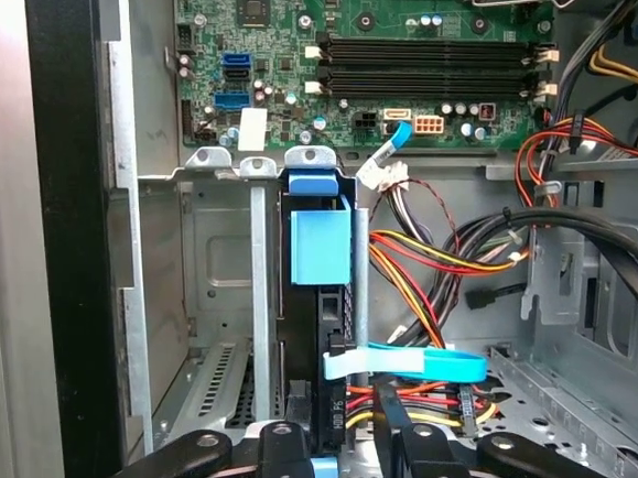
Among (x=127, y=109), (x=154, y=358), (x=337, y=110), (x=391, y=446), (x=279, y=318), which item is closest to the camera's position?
(x=391, y=446)

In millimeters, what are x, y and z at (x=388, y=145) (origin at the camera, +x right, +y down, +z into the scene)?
(39, -52, 242)

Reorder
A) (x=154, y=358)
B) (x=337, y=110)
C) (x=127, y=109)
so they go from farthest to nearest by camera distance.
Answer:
(x=337, y=110), (x=154, y=358), (x=127, y=109)

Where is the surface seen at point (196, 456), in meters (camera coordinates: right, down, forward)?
(-0.028, 0.049, 0.098)

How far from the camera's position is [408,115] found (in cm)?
28.2

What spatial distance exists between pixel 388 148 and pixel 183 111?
134 millimetres

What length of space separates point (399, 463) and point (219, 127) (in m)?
0.233

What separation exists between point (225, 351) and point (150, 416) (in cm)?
14.4

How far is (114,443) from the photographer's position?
140 mm

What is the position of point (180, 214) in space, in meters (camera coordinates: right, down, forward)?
(-0.095, -0.017, 0.297)

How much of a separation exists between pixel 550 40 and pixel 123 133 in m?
0.282

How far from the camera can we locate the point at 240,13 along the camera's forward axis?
0.893ft

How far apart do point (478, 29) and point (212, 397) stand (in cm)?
27.8

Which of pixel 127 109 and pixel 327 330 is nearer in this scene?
pixel 127 109

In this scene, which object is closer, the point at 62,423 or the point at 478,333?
the point at 62,423

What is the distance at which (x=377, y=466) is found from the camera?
183mm

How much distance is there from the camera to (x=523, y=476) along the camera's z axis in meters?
0.097

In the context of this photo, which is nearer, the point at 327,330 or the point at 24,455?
the point at 327,330

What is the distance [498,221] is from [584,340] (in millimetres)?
89

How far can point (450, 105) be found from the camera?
28.6cm

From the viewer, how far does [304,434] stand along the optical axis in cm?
11.0

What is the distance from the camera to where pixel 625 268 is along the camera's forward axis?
0.213 m

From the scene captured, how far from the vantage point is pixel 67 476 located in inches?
5.51
